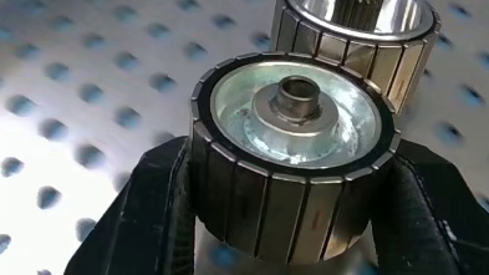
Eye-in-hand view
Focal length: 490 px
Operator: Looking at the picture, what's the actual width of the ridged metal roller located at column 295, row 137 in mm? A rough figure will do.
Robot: Approximately 33mm
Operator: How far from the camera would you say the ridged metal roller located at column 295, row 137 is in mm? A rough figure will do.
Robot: Approximately 81mm
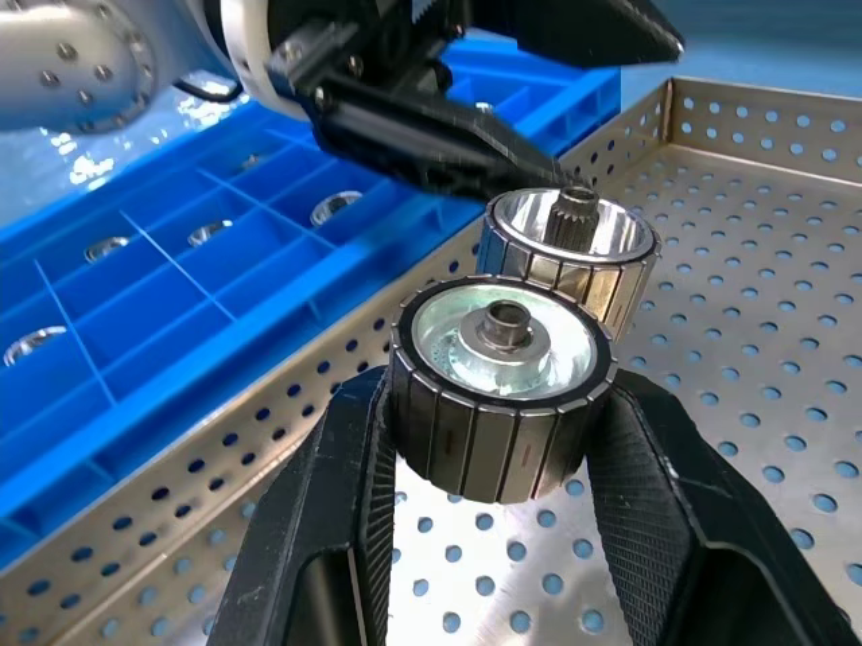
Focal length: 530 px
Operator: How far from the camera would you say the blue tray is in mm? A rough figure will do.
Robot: Approximately 237mm
